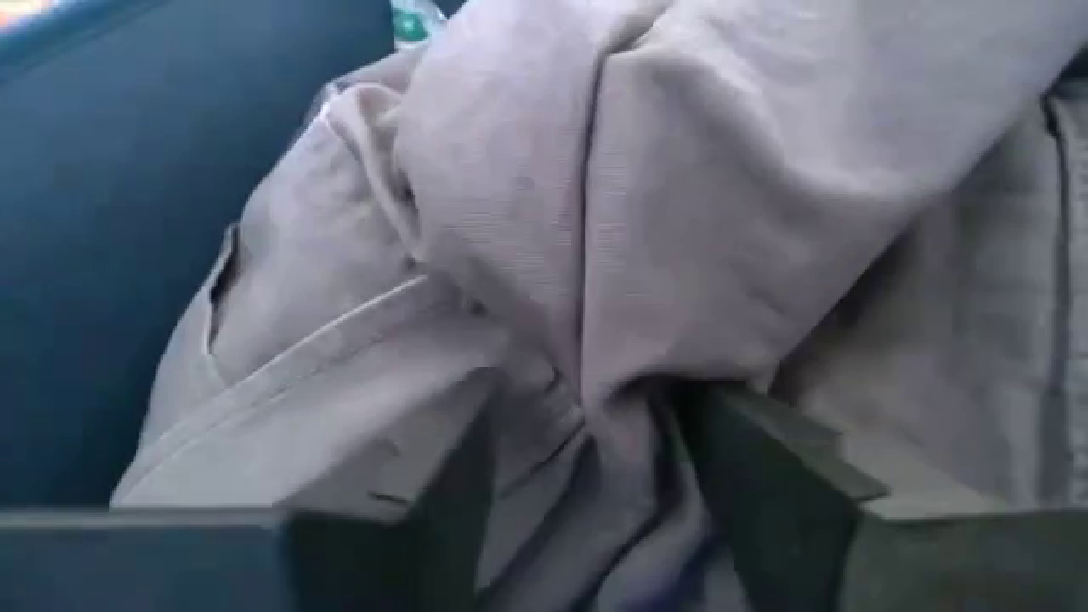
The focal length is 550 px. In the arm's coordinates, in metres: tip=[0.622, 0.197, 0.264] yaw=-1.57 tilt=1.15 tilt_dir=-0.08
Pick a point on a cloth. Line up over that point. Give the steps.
Cloth: at (629, 192)
Going straight down, the gripper lands at: (595, 400)
Error right in the picture ≈ -0.003 m
Error up in the picture ≈ 0.015 m
Picture right, in the arm's axes = (cos(yaw), sin(yaw)) = (cos(-1.57), sin(-1.57)) = (0.001, -1.000)
Picture up, in the arm's axes = (-sin(yaw), cos(yaw)) = (1.000, 0.001)
Move = error right × picture right + error up × picture up = -0.003 × (0.001, -1.000) + 0.015 × (1.000, 0.001) = (0.015, 0.003) m
Target = tip + move = (0.622, 0.197) + (0.015, 0.003) = (0.637, 0.200) m
Distance to move = √(0.015² + 0.003²) = 0.015 m
Lined up to begin with (within 0.02 m)? 0.015 < 0.02, so yes
